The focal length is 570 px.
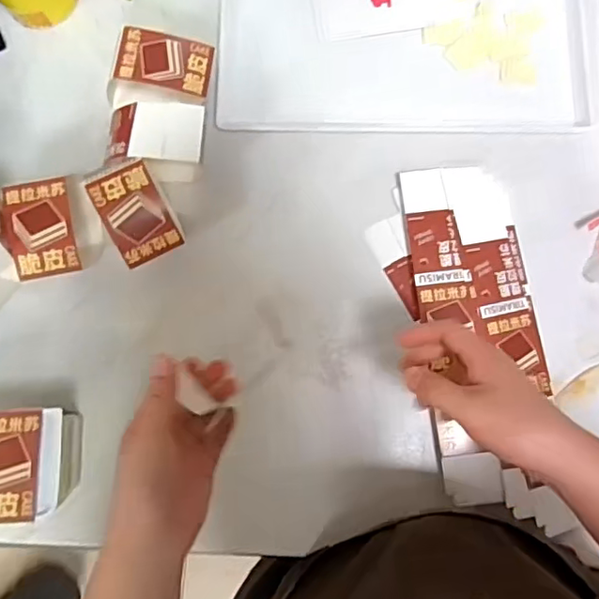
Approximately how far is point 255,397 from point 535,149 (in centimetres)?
42.2

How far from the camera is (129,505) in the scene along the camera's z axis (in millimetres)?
412

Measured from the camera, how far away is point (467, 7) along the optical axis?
2.069 feet

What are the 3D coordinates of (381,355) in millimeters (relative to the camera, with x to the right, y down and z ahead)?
(88, 58, 606)

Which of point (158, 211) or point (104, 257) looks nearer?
point (158, 211)

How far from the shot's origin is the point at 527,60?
625 mm

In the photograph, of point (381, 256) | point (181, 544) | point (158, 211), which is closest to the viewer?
point (181, 544)

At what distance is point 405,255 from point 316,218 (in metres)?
0.11

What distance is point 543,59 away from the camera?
621 mm

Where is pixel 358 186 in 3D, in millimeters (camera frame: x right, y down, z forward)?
(68, -130, 634)

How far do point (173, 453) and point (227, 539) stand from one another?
0.631 feet

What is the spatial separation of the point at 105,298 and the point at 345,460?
1.007 feet

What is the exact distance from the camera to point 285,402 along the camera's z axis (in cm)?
61.3

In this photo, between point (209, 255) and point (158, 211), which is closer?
point (158, 211)

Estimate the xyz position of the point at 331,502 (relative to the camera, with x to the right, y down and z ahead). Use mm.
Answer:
(34, 201, 591)

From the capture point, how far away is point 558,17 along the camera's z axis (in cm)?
61.9

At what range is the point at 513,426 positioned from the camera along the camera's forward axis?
0.41 metres

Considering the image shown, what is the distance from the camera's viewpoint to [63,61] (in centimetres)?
65.8

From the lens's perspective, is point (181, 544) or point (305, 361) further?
point (305, 361)

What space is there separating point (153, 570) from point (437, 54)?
1.905ft

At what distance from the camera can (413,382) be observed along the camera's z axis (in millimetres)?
450

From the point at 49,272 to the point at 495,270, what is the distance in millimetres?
456

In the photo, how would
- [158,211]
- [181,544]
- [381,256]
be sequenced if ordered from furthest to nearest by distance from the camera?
[381,256] → [158,211] → [181,544]
